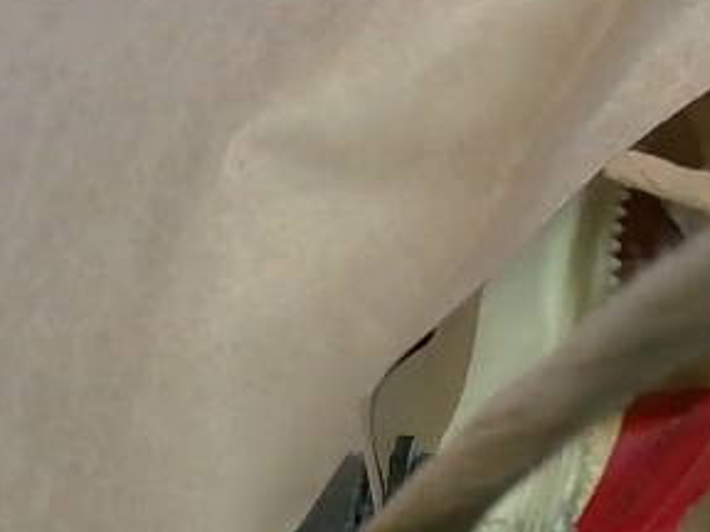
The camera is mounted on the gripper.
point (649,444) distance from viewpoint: 10.4 in
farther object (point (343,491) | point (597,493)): point (597,493)
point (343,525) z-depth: 4.5 in
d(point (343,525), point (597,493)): 6.6 in
